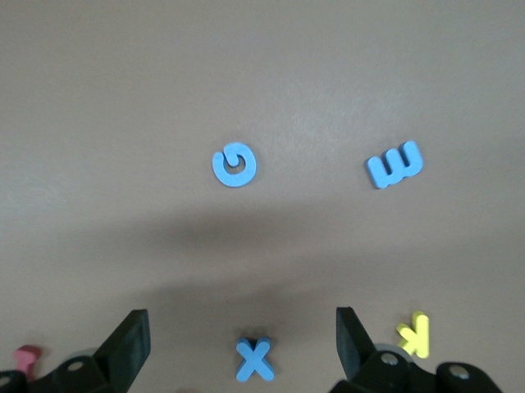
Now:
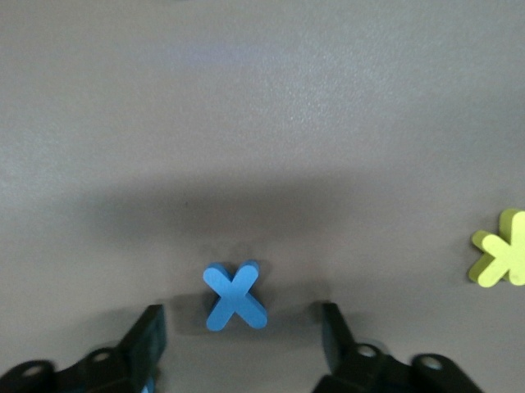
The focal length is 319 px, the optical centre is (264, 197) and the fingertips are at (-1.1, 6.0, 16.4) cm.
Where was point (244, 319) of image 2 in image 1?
[260, 374]
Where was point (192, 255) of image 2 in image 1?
[228, 333]
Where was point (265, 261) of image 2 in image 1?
[273, 338]
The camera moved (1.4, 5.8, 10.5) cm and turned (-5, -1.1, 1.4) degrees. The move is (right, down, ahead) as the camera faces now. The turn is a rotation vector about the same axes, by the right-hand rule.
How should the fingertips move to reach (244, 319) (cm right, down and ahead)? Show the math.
Same point in image 1: (260, 374)
Lens distortion: small
With the camera's turn undone = (260, 374) rotated by (5, 1.1, -1.4) degrees = (270, 339)
Disparity in x = 270 - 244 = 26 px
Pixels from centre = 270 - 264 = 6 px
Depth = (focal length * move right - pixels from centre * move ahead) / disparity = (319 * 1.4 - 6 * 10.5) / 26 = (446.6 - 63) / 26 = 383.6 / 26 = 14.8 cm
Right of the camera = (x - centre x) * depth / focal length = (244 - 264) * 14.8 / 319 = -0.9 cm
Down from the camera = (y - centre y) * depth / focal length = (319 - 197) * 14.8 / 319 = 5.7 cm
From the fingertips = (right, down, depth) - fingertips = (-0.9, 5.7, 14.8) - (-1.1, 6.0, 16.4) = (0.2, -0.3, -1.6) cm
Between the fingers? yes
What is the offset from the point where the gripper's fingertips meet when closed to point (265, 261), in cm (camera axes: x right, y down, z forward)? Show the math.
Same point in image 1: (273, 338)
Lens distortion: small
With the camera's turn undone = (273, 338) rotated by (5, 1.1, -1.4) degrees = (282, 306)
Disparity in y = 306 - 261 = 45 px
Pixels from centre = 306 - 197 = 109 px
Depth = (focal length * move down - pixels from centre * move ahead) / disparity = (319 * 5.8 - 109 * 10.5) / 45 = (1850.2 - 1144.5) / 45 = 705.7 / 45 = 15.7 cm
Right of the camera = (x - centre x) * depth / focal length = (265 - 264) * 15.7 / 319 = 0.0 cm
Down from the camera = (y - centre y) * depth / focal length = (261 - 197) * 15.7 / 319 = 3.1 cm
From the fingertips = (right, down, depth) - fingertips = (0.0, 3.1, 15.7) - (-1.1, 6.0, 16.4) = (1.1, -2.9, -0.7) cm
Between the fingers? no
